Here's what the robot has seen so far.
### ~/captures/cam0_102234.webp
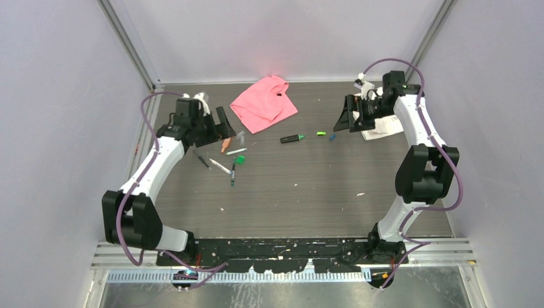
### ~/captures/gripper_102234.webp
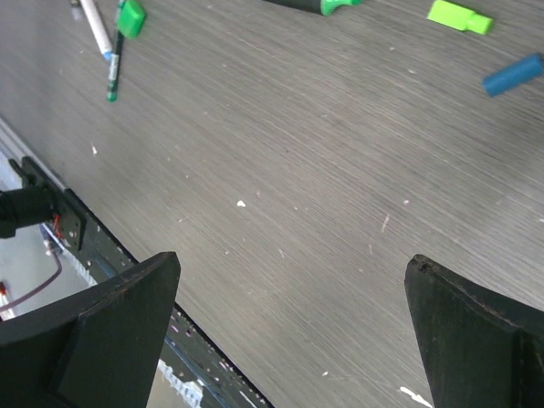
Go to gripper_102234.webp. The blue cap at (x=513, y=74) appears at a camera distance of 219 millimeters.
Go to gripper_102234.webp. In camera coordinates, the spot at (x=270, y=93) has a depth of 346 millimeters.
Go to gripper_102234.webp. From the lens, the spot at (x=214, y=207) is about 426 millimeters away.
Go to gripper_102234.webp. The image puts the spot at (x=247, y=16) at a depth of 343 millimeters.
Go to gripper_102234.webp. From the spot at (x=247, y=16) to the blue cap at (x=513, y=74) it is 219 millimeters.
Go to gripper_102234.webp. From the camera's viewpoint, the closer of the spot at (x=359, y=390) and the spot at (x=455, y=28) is the spot at (x=455, y=28).
